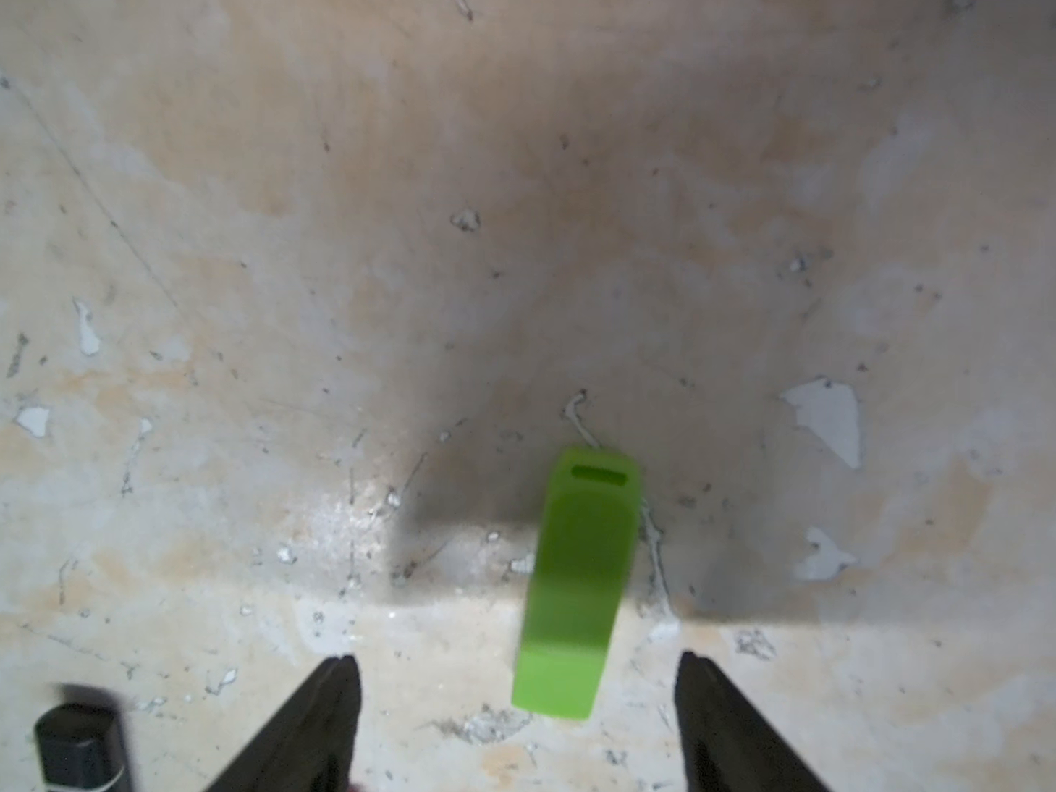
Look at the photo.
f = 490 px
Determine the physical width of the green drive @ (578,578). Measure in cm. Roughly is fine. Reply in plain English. The true width of the green drive @ (578,578) is 2 cm.
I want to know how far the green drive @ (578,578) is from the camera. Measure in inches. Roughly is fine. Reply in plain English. Seen from the camera, the green drive @ (578,578) lies at a depth of 4 in.
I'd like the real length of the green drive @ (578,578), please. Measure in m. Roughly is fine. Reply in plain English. Taking its longest dimension, the green drive @ (578,578) measures about 0.05 m.
